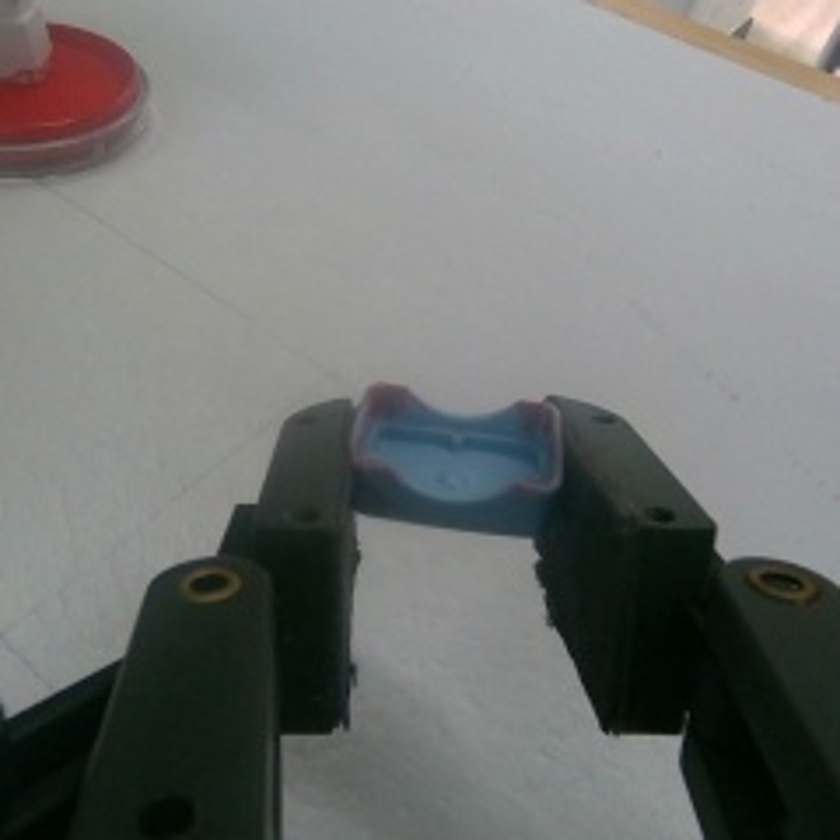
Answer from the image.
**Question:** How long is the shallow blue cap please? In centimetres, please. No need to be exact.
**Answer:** 2 cm

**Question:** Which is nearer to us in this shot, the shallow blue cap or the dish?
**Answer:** the shallow blue cap

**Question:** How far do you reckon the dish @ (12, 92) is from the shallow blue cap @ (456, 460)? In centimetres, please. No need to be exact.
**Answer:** 22 cm

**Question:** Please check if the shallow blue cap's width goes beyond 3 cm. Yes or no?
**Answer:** no

